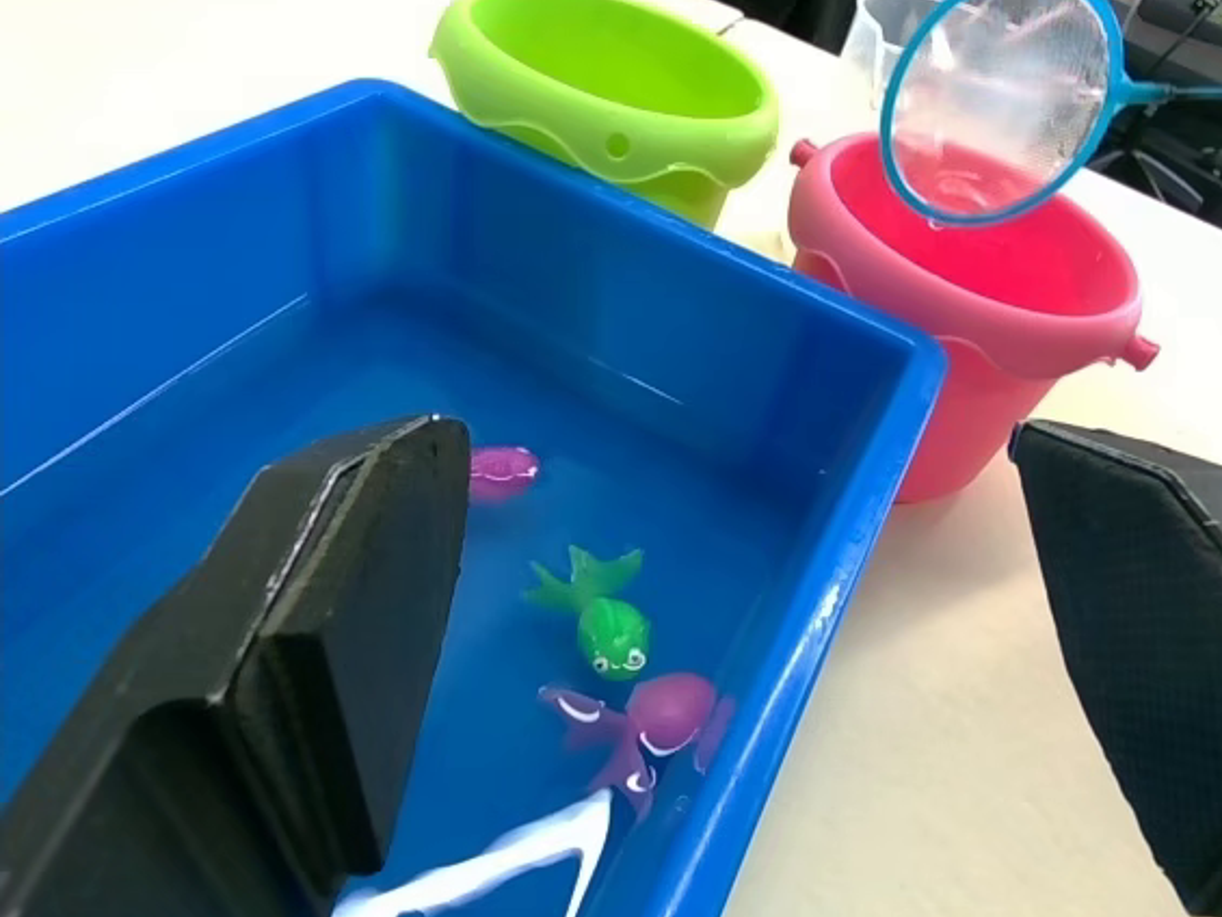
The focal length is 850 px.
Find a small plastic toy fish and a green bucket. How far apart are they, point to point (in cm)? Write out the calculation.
Small plastic toy fish: pixel (502, 470), depth ≈ 24.6 cm
Green bucket: pixel (565, 102), depth ≈ 25.1 cm
Difference across the image ≈ 11.1 cm
Depth difference = 25.1 - 24.6 = 0.5 cm
Straight-line distance = √(difference across the image² + depth difference²) = √(11.1² + 0.5²) = 11.1 cm
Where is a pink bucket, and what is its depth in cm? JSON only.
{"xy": [1002, 319], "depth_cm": 24.6}
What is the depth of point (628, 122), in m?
0.252
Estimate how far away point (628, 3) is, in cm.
32.2
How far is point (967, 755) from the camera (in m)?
0.236
